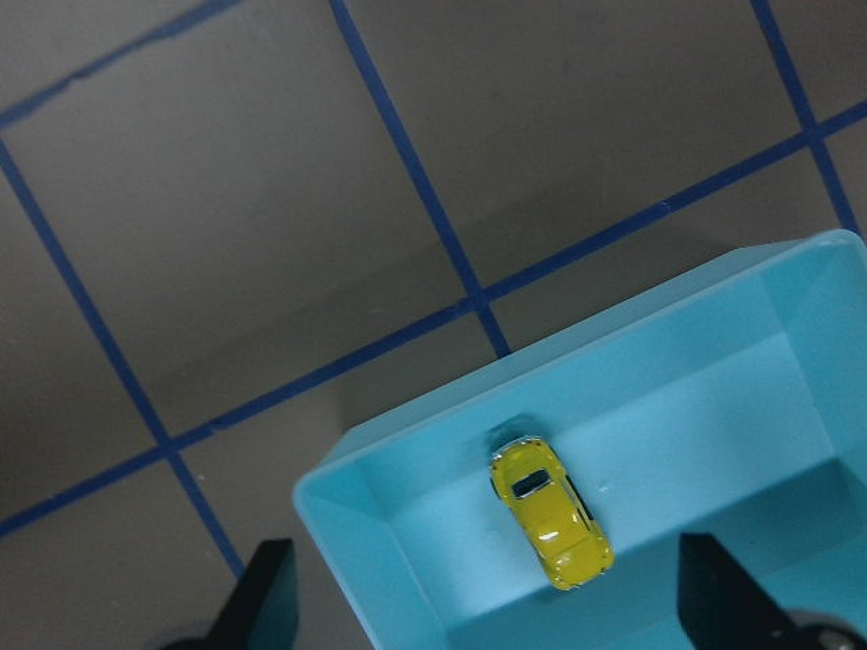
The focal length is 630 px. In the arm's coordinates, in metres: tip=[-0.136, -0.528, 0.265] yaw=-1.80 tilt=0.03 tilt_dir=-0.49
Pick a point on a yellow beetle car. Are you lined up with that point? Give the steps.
Yellow beetle car: pixel (531, 481)
Where the gripper would land: (457, 404)
Error right in the image ≈ 0.049 m
Error up in the image ≈ -0.065 m
Image right, in the arm's axes = (cos(yaw), sin(yaw)) = (cos(-1.80), sin(-1.80)) = (-0.227, -0.974)
Image up, in the arm's axes = (-sin(yaw), cos(yaw)) = (0.974, -0.227)
Move = error right × image right + error up × image up = 0.049 × (-0.227, -0.974) + (-0.065) × (0.974, -0.227) = (-0.074, -0.033) m
New position = tip + move = (-0.136, -0.528) + (-0.074, -0.033) = (-0.210, -0.561) m
Length of the move = √((-0.074)² + (-0.033)²) = 0.081 m
Lined up (within 0.02 m)? 0.081 ≥ 0.02, so no
